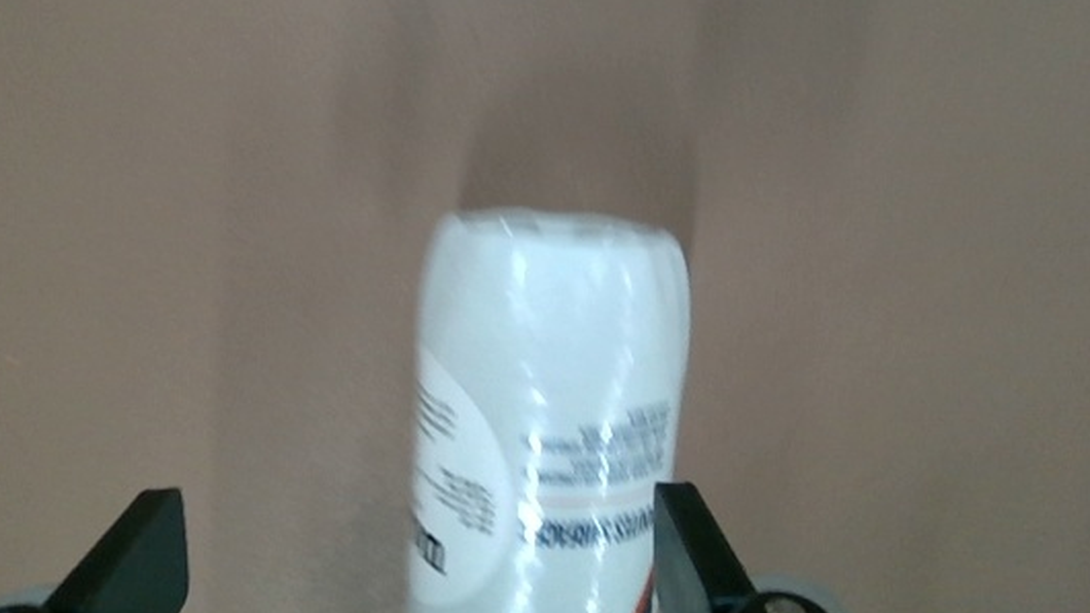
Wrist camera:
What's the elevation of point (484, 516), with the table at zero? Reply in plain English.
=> It's 7.4 cm up.
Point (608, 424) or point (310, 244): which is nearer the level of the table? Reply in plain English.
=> It's point (310, 244).
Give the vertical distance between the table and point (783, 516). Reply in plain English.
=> Its height is 0.0 cm.
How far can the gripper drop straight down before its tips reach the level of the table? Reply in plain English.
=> The tips are 10.9 cm up.
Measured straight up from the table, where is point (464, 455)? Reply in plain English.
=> Its height is 7.0 cm.
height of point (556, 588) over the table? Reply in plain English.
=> It's 7.6 cm up.
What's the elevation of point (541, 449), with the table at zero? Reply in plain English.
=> It's 7.5 cm up.
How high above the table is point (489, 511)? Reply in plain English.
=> Its height is 7.4 cm.
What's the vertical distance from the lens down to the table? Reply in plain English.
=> It's 26.6 cm up.
